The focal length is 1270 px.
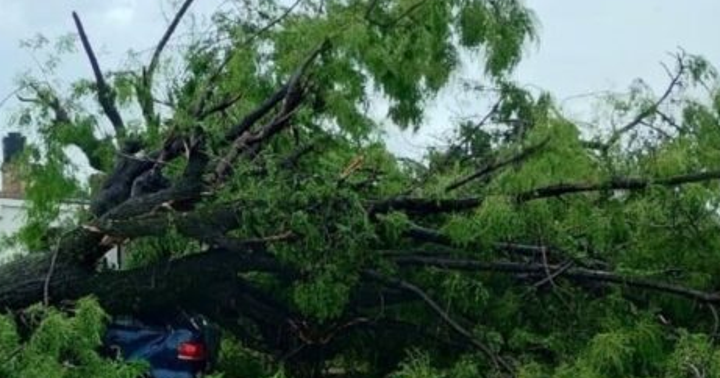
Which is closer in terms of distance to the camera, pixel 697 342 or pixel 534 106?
pixel 697 342

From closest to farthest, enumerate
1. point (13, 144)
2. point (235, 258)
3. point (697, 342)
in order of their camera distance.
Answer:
1. point (697, 342)
2. point (235, 258)
3. point (13, 144)

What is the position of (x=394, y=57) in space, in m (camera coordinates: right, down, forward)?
(0.31, -1.22, 11.92)

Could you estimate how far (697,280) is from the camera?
1194 cm

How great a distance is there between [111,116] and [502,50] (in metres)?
4.01

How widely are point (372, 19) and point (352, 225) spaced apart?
1957mm

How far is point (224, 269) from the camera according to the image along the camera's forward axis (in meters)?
12.6

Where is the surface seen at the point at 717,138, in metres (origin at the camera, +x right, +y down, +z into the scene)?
(3.33, -0.47, 12.17)

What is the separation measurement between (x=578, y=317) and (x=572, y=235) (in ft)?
2.56

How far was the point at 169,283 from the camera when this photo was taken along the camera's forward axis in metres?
12.6

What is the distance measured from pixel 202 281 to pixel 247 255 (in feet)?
2.38

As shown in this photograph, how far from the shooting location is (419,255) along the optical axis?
1225 centimetres

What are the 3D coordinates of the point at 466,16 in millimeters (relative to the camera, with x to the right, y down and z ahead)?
(1022, -1668, 12513)

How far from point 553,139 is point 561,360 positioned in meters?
2.00

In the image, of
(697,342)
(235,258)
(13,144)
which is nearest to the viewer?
(697,342)

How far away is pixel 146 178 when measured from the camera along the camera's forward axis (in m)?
13.0

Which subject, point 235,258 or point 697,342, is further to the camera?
point 235,258

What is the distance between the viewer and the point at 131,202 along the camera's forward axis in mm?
12508

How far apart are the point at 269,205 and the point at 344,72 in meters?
1.41

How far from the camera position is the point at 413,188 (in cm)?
1226

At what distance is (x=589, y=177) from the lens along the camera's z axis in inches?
467

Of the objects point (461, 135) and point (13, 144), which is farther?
point (13, 144)

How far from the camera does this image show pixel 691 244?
39.4 ft
